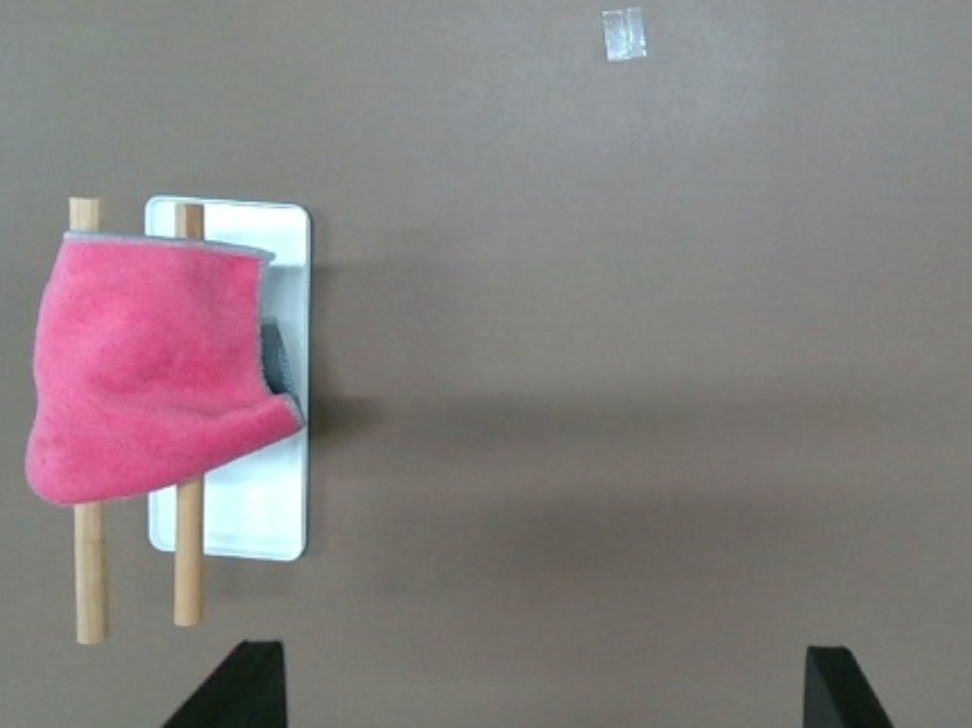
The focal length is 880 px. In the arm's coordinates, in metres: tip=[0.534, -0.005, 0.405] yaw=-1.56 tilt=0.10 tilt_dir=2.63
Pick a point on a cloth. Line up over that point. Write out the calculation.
Cloth: at (152, 393)
Spot straight below the gripper: (620, 316)
Gap right in the picture ≈ -0.239 m
Gap up in the picture ≈ -0.015 m
Picture right, in the arm's axes = (cos(yaw), sin(yaw)) = (cos(-1.56), sin(-1.56)) = (0.011, -1.000)
Picture up, in the arm's axes = (-sin(yaw), cos(yaw)) = (1.000, 0.011)
Move = gap right × picture right + gap up × picture up = -0.239 × (0.011, -1.000) + (-0.015) × (1.000, 0.011) = (-0.018, 0.239) m
Target = tip + move = (0.534, -0.005) + (-0.018, 0.239) = (0.516, 0.234) m
Length of the move = √((-0.018)² + 0.239²) = 0.240 m
Lined up already (within 0.02 m)? 0.240 ≥ 0.02, so no
